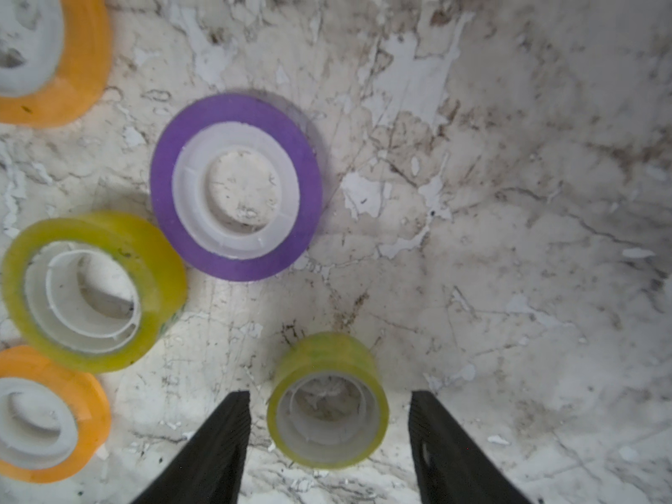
pixel (219, 302) depth (from camera): 4.1 inches.
pixel (297, 394) depth (from camera): 4.5 inches.
pixel (165, 45) depth (from camera): 3.3 inches.
pixel (141, 332) depth (from camera): 3.4 inches.
pixel (13, 368) depth (from camera): 3.9 inches.
